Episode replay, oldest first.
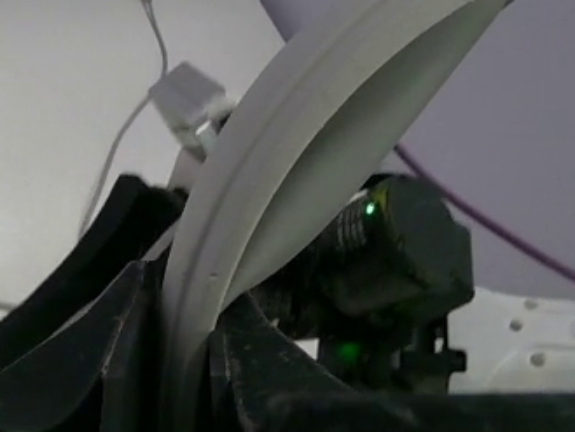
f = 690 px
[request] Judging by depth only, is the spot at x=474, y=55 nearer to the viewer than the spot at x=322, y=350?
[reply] No
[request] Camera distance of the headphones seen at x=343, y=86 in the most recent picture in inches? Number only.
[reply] 4.2
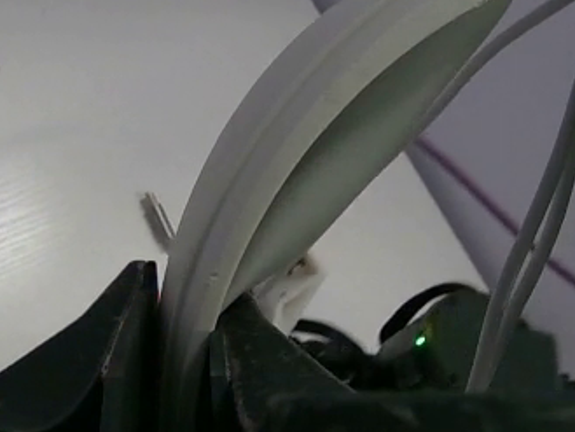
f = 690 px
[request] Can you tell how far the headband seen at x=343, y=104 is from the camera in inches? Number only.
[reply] 4.2
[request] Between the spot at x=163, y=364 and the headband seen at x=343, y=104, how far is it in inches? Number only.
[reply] 2.0
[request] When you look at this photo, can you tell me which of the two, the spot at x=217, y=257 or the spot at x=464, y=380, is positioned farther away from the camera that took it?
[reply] spot at x=464, y=380
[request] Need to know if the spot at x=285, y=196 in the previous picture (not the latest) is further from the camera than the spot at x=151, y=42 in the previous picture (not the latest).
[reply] No
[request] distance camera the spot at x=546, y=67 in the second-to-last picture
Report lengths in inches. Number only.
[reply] 30.3
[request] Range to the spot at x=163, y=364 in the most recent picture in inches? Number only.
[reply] 4.4
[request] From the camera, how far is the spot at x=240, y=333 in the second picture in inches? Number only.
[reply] 3.9
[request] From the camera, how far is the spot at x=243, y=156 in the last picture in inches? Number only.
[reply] 4.3
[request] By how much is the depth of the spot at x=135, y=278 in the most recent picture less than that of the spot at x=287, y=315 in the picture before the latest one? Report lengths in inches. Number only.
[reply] 9.1
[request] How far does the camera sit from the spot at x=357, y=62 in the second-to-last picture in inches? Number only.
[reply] 4.2
